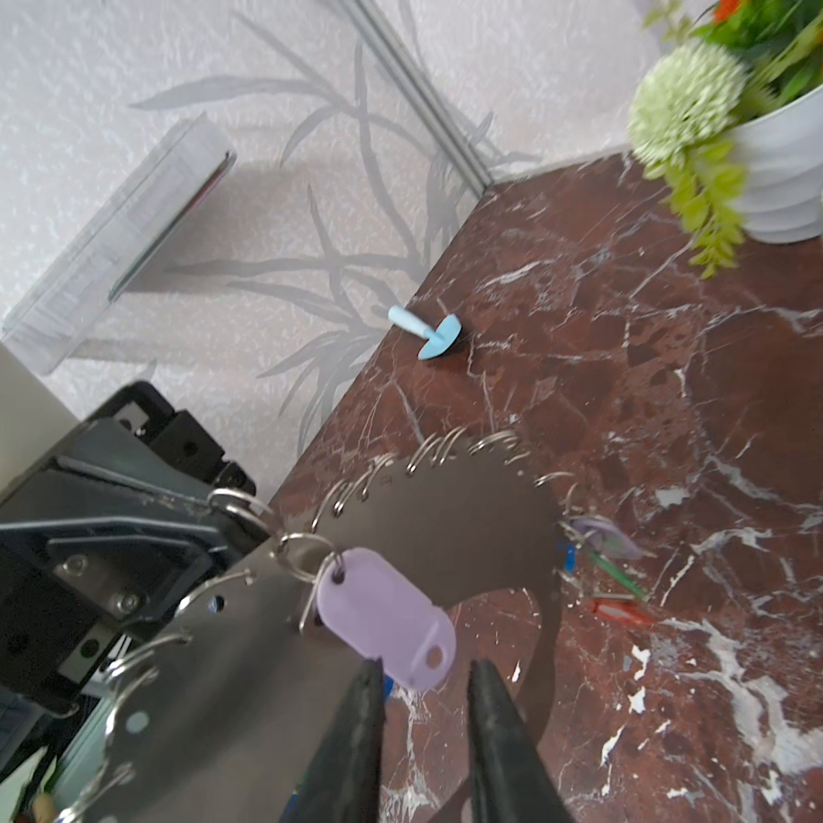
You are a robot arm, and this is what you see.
Describe the pale lilac tag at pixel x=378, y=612's position with the gripper's fingertips as the reference point: three values x, y, z in cm, camera axes x right, y down, z forward.
Answer:
[-0.9, -0.3, 2.6]
